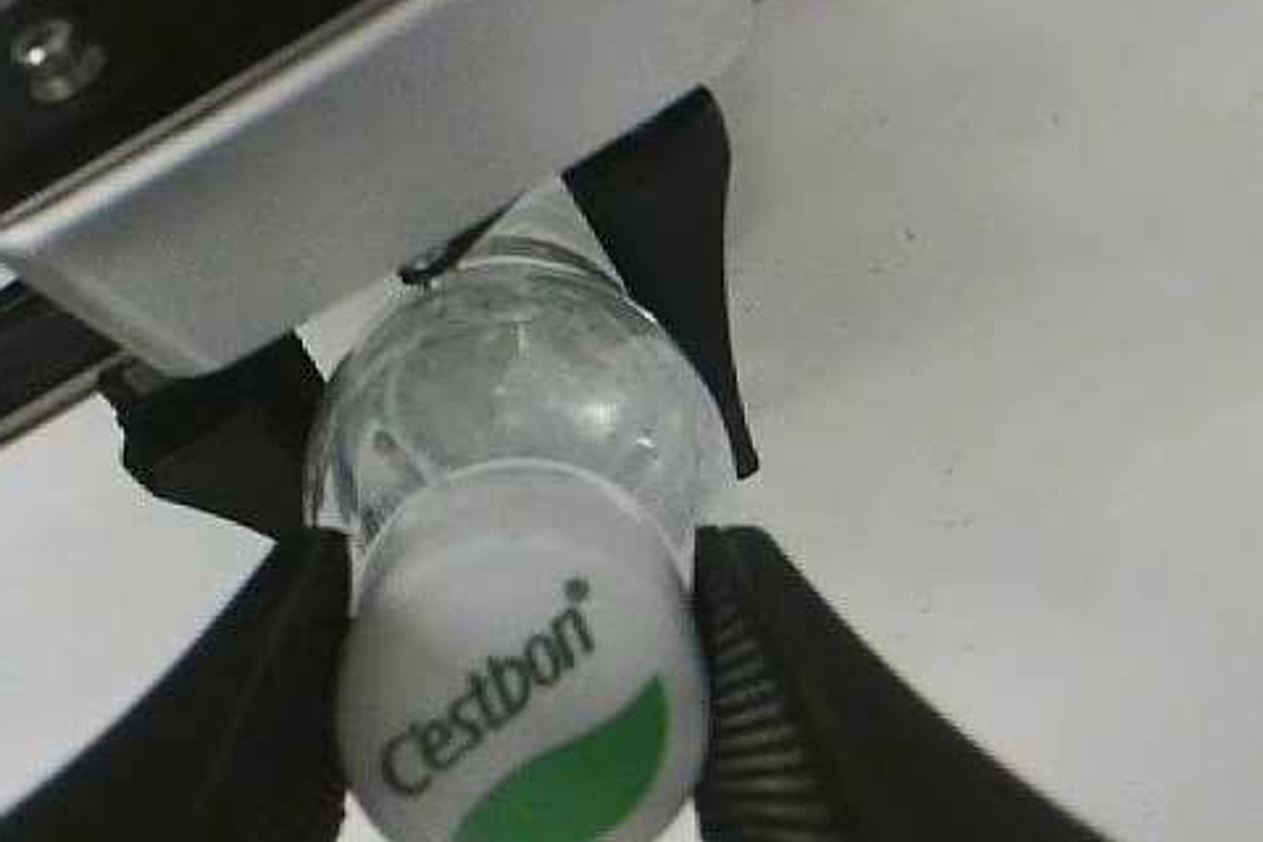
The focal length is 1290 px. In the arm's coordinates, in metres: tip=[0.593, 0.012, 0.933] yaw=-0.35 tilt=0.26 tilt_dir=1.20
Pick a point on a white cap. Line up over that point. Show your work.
White cap: at (511, 724)
Going straight down, the gripper lands at: (526, 626)
Offset right in the image ≈ -0.002 m
Offset up in the image ≈ 0.002 m
Image right, in the arm's axes = (cos(yaw), sin(yaw)) = (cos(-0.35), sin(-0.35)) = (0.939, -0.343)
Image up, in the arm's axes = (-sin(yaw), cos(yaw)) = (0.343, 0.939)
Move = offset right × image right + offset up × image up = -0.002 × (0.939, -0.343) + 0.002 × (0.343, 0.939) = (-0.001, 0.003) m
Target = tip + move = (0.593, 0.012) + (-0.001, 0.003) = (0.592, 0.015) m
Distance to move = √((-0.001)² + 0.003²) = 0.003 m
Lined up before the move (within 0.02 m)? 0.003 < 0.02, so yes
